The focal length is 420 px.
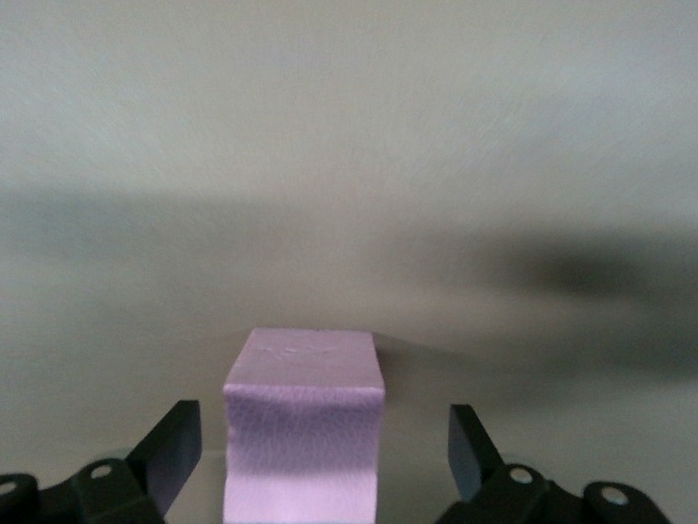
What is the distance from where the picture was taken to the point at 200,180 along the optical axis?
0.20 m

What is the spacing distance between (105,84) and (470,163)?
0.17 metres

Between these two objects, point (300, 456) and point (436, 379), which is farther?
point (436, 379)

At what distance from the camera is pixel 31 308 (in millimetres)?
203

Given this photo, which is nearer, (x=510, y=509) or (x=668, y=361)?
(x=510, y=509)

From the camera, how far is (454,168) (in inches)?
7.89

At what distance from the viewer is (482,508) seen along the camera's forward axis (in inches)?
3.42

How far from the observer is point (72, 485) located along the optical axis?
0.327 feet

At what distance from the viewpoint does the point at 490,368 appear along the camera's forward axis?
220mm

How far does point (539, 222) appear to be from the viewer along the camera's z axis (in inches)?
8.16

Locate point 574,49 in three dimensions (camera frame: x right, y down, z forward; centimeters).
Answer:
(10.2, -10.0, 19.3)

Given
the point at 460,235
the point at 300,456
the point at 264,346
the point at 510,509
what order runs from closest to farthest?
the point at 510,509, the point at 300,456, the point at 264,346, the point at 460,235

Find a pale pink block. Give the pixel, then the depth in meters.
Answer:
(305, 438), 0.152 meters

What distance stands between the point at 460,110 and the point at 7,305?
235mm

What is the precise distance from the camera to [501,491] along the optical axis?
9.9 cm

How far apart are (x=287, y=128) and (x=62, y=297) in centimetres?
13.6

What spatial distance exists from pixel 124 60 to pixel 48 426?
184 millimetres

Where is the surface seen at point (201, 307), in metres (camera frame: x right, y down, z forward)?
(-0.074, 0.020, 0.207)
